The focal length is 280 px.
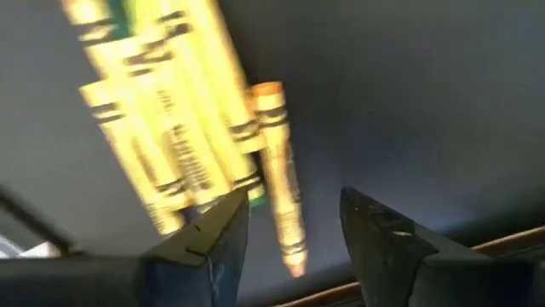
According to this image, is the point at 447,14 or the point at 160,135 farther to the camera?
the point at 160,135

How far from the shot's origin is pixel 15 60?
0.351ft

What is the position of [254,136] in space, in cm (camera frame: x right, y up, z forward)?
(-0.7, 0.6, 10.2)

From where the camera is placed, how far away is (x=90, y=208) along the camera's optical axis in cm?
13.9

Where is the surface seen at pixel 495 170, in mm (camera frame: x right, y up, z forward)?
(82, -7, 101)

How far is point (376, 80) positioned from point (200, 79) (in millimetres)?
59

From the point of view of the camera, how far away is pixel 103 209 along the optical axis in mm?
138

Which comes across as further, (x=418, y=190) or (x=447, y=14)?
(x=418, y=190)

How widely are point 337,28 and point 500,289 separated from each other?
0.250 ft

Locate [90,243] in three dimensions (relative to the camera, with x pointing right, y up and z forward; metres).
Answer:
(-0.099, -0.050, 0.150)

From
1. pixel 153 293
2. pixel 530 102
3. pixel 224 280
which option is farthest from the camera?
pixel 530 102

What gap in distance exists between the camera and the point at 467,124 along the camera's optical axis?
0.095 metres

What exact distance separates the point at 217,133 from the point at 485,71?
9.1cm

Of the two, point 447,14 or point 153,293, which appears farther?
point 447,14

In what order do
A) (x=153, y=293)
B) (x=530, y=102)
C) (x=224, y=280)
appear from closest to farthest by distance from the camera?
(x=153, y=293)
(x=224, y=280)
(x=530, y=102)

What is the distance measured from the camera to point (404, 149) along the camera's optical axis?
0.102m

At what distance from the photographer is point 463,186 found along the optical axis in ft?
0.346

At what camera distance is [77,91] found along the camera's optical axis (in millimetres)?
109

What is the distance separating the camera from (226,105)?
0.097m

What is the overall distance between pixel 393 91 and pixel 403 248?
0.177 ft

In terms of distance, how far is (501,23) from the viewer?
0.264ft

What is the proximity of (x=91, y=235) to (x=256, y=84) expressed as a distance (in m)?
0.125
